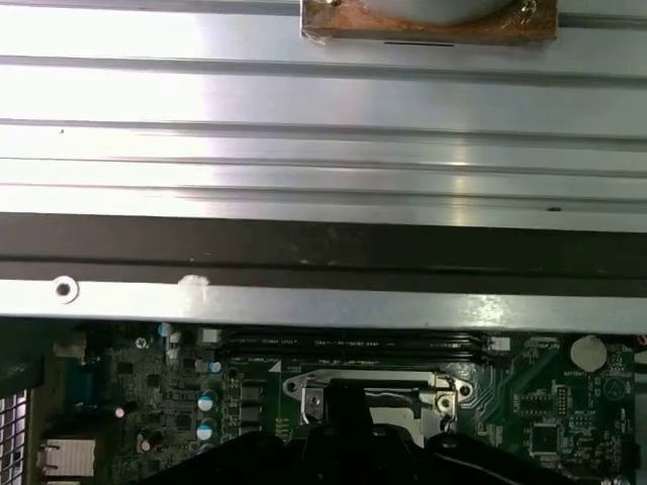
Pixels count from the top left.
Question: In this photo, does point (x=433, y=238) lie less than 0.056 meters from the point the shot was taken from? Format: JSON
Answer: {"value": false}

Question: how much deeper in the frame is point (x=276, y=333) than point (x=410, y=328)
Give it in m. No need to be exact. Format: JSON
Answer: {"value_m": 0.14}

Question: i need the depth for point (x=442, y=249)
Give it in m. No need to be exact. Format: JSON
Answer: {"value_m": 0.07}

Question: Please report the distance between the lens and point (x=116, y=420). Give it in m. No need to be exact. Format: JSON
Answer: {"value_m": 0.21}

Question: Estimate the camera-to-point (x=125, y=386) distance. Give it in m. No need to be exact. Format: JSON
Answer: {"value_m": 0.21}

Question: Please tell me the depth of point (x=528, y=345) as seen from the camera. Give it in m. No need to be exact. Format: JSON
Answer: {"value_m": 0.22}

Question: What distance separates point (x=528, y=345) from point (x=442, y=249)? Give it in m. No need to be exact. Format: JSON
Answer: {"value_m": 0.18}

